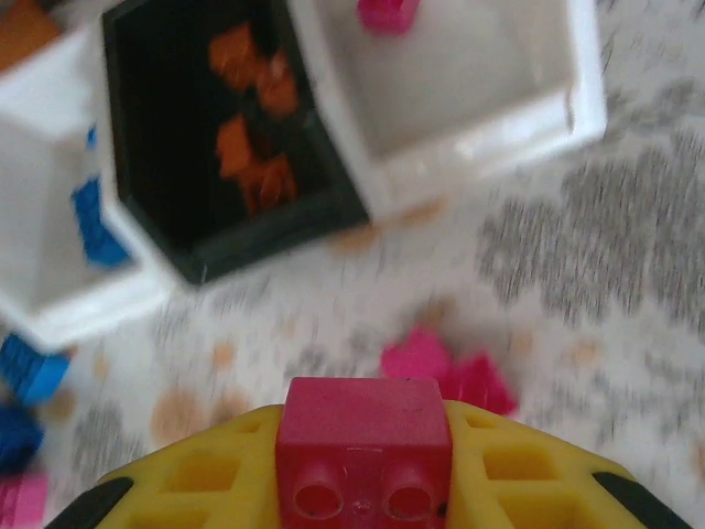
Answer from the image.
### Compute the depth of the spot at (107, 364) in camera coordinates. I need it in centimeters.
30.7 centimeters from the camera.

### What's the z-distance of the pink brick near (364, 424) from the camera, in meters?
Looks like 0.074 meters.

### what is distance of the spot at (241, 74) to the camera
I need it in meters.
The spot at (241, 74) sits about 0.298 meters away.

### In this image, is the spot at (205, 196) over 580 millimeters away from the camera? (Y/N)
N

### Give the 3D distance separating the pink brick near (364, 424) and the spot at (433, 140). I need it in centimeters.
They're about 16.7 centimeters apart.

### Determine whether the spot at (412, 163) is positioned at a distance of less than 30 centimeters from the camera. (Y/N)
Y

